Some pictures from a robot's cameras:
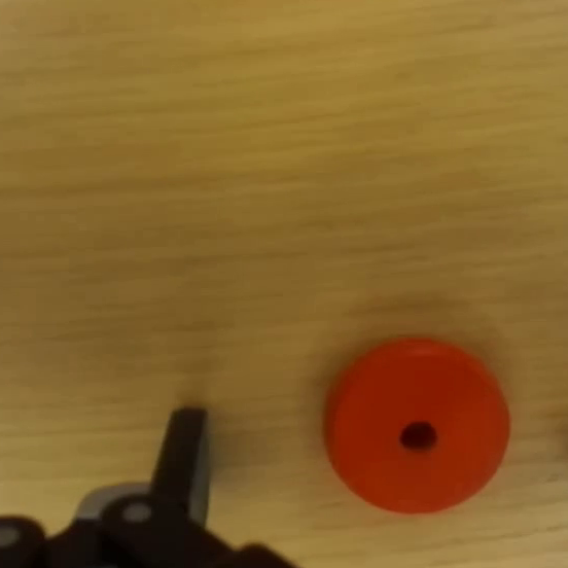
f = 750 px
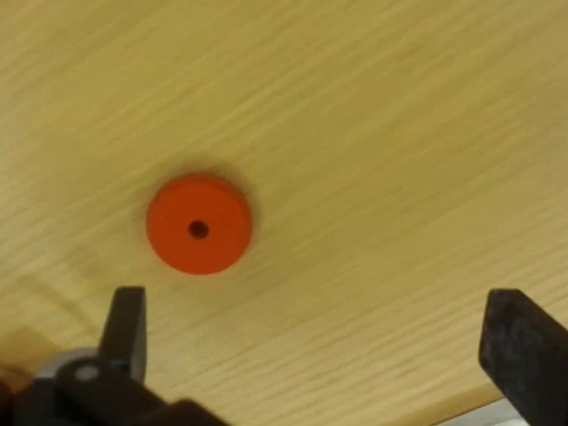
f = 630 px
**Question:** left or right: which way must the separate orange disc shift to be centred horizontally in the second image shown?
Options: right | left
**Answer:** right

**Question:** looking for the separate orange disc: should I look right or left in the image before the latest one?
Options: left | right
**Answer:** right

